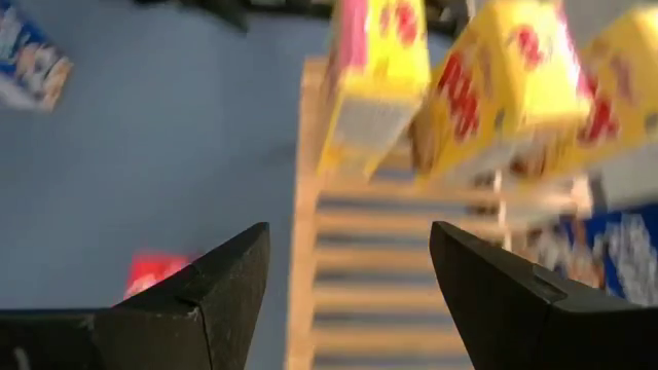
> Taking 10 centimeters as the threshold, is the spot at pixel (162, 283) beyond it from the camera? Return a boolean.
false
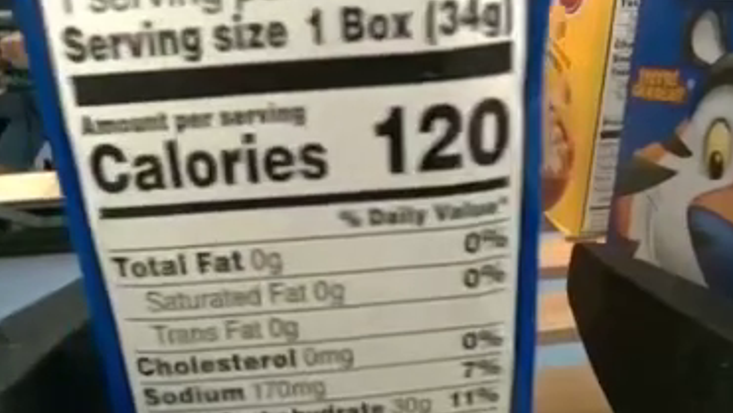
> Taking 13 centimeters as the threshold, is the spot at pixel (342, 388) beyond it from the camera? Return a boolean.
false
